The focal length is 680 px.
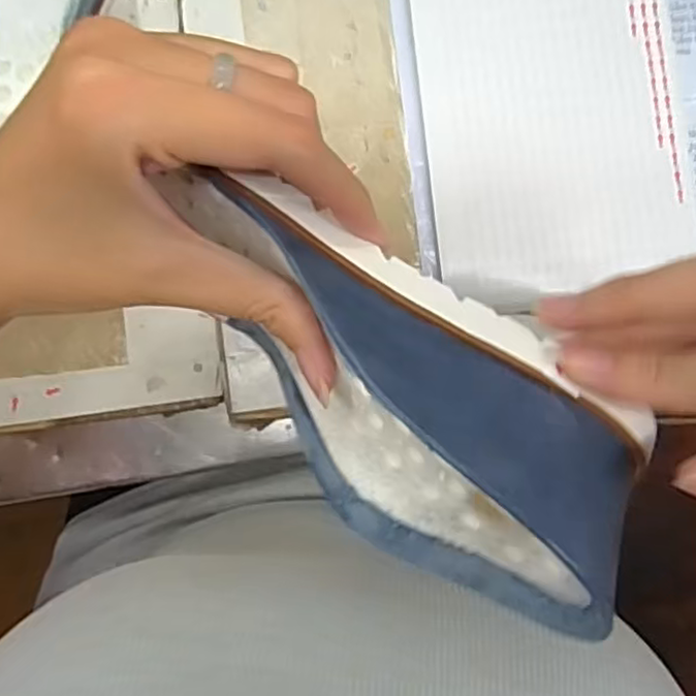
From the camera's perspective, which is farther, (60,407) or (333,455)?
(60,407)

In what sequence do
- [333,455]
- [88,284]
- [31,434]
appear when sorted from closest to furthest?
[88,284] < [333,455] < [31,434]

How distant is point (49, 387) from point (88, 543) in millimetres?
103

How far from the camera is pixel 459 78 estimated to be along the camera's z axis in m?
0.360

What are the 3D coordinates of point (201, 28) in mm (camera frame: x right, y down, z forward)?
(-81, -179, 367)

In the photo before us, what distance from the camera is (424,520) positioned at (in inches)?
8.40

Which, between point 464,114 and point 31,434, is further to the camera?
point 31,434

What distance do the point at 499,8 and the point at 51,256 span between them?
0.289 metres

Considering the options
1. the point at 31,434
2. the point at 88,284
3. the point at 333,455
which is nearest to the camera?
the point at 88,284

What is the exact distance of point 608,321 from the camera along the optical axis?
0.570 ft

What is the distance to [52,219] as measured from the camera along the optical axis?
18.3cm

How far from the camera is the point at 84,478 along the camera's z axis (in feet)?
1.346

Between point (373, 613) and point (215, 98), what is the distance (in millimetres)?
166

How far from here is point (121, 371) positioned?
0.387 meters

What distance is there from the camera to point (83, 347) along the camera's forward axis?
1.258 feet

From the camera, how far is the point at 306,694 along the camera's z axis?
0.650ft

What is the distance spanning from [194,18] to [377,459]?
28.0 cm

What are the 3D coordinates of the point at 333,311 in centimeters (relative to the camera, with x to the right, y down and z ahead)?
(-0.4, -1.1, 18.9)

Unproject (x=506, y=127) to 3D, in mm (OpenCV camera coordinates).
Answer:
(90, -125, 363)

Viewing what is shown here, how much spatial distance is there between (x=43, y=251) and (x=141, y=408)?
212 millimetres

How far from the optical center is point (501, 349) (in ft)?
0.620

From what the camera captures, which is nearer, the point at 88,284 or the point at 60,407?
the point at 88,284

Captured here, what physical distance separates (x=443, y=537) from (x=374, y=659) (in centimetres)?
4.0
